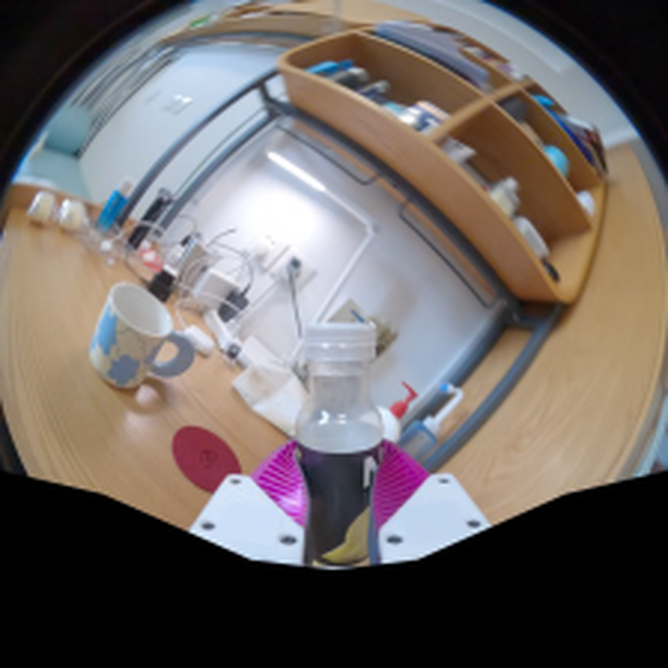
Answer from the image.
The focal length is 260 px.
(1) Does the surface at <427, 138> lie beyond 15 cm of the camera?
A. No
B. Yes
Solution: B. Yes
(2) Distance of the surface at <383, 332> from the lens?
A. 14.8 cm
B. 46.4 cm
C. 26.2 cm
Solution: B. 46.4 cm
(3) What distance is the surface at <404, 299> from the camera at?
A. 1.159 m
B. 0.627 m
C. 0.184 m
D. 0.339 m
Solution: B. 0.627 m
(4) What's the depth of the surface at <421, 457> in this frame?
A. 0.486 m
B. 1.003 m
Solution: A. 0.486 m
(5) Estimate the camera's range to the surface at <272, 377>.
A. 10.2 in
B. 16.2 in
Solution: B. 16.2 in
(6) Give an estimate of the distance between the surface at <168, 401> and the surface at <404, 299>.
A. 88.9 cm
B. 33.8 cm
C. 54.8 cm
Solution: C. 54.8 cm
